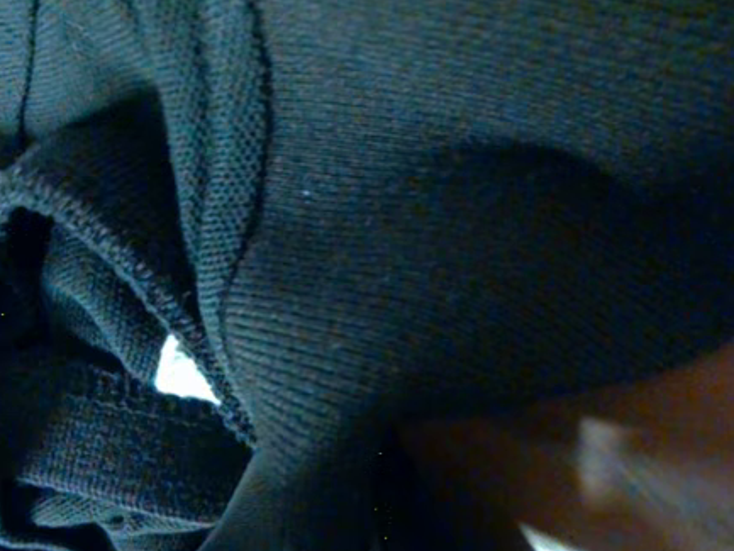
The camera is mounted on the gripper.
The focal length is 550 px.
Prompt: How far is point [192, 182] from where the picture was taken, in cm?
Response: Close to 9.3 centimetres.

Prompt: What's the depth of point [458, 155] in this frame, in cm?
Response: The camera is 8.1 centimetres from point [458, 155].

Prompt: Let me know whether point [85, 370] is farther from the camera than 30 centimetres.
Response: Nope.

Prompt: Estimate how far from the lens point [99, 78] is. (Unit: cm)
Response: About 10.9 centimetres from the camera.

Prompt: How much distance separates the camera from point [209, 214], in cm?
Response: Approximately 9.2 centimetres.

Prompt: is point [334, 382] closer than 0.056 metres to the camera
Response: Nope.

